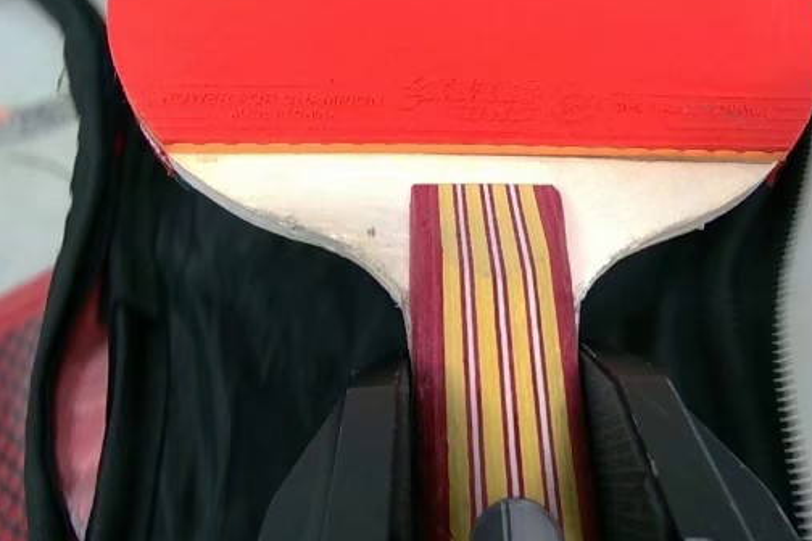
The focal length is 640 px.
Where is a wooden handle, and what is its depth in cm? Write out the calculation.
Location: (495, 350)
Edge pixels: (423, 444), (582, 434)
Apparent size = sqrt((582 - 423)**2 + (444 - 434)**2) = 159 px
Physical size ~ 2.1 cm
Distance from the camera = focal length * physical size / apparent size = 640 * 2.1 / 159 = 8.5 cm
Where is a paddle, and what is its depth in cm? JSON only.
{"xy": [480, 110], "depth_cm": 11.4}
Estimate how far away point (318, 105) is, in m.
0.113
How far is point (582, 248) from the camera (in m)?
0.103
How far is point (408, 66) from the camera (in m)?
0.116
